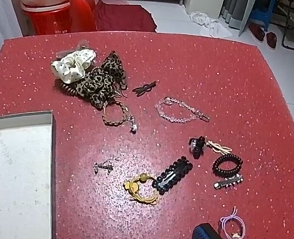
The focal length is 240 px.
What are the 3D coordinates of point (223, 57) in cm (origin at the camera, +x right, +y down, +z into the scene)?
(21.9, -17.4, 62.8)

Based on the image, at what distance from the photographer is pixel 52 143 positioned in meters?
0.38

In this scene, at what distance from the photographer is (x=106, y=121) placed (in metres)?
0.45

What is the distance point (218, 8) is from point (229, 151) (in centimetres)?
169.9

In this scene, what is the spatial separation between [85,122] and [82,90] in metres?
0.07

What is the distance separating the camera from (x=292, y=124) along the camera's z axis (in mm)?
536

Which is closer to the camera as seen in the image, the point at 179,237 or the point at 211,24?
the point at 179,237

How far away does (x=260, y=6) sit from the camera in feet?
5.82

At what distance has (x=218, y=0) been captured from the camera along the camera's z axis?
170.5 cm

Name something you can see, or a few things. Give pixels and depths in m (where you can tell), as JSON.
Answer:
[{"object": "purple hair tie", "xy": [234, 227]}, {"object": "red chair", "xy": [81, 3], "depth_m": 0.839}, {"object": "black coil tie", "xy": [227, 164]}, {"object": "clear bead bracelet", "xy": [179, 111]}, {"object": "black beaded clip", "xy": [172, 174], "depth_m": 0.407}, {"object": "braided bracelet", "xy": [114, 115]}]

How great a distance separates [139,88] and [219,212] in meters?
0.30

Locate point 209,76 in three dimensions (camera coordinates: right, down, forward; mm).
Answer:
(158, -107, 571)

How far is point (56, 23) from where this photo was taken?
48.72 inches

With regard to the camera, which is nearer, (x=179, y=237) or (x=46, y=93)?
(x=179, y=237)

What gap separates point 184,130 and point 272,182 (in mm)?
218

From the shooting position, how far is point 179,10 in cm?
183.9

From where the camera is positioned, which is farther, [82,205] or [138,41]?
[138,41]

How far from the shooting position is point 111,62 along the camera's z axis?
0.49 m
